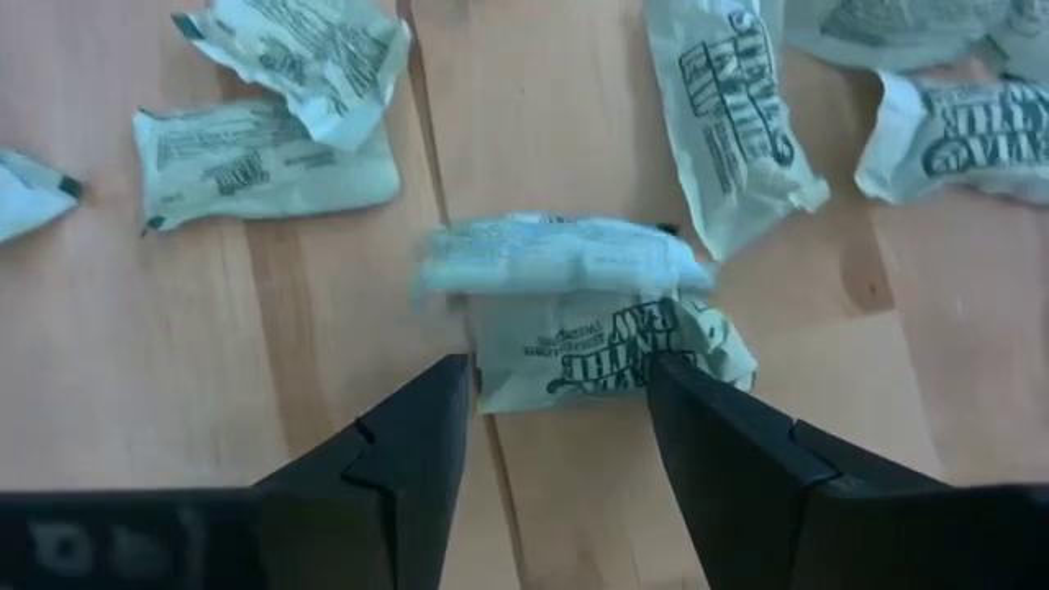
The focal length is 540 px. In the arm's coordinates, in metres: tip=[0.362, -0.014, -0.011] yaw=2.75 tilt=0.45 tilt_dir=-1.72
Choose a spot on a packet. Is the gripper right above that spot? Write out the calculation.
Packet: at (748, 181)
Where the gripper would land: (571, 383)
Error right in the picture: about 0.033 m
Error up in the picture: about 0.040 m
Picture right, in the arm's axes = (cos(yaw), sin(yaw)) = (cos(2.75), sin(2.75)) = (-0.924, 0.382)
Picture up, in the arm's axes = (-sin(yaw), cos(yaw)) = (-0.382, -0.924)
Move = error right * picture right + error up * picture up = 0.033 * (-0.924, 0.382) + 0.040 * (-0.382, -0.924) = (-0.046, -0.024) m
Goal = tip + move = (0.362, -0.014) + (-0.046, -0.024) = (0.316, -0.038) m
Length of the move = sqrt((-0.046)^2 + (-0.024)^2) = 0.052 m
Lined up (within 0.02 m)? 0.052 >= 0.02, so no
